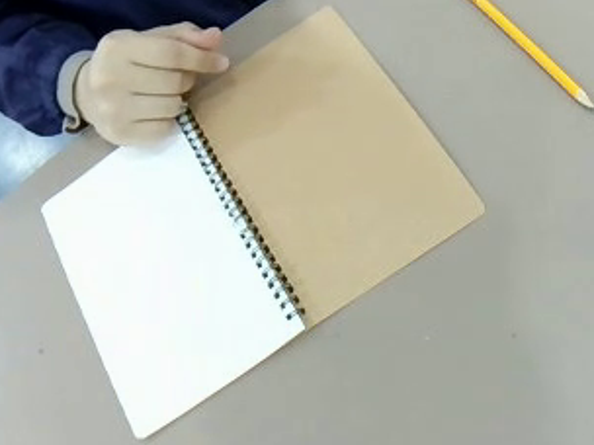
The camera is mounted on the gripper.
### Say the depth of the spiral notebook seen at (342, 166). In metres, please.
About 0.47 metres.

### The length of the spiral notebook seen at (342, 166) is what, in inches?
Around 11 inches long.

